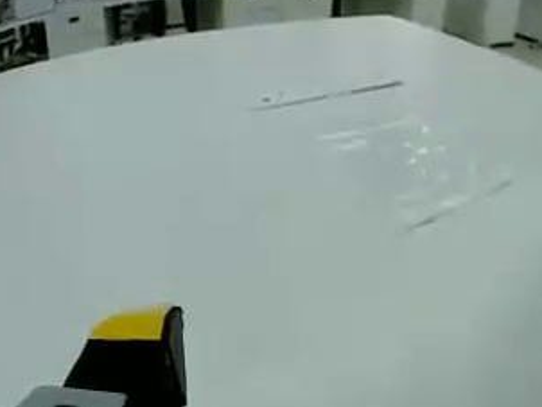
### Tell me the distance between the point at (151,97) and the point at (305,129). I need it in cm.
30.6 cm.

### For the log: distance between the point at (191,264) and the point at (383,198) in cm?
20.8 cm.

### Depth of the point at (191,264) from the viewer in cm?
33.5 cm.

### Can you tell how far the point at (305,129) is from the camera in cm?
52.2 cm.

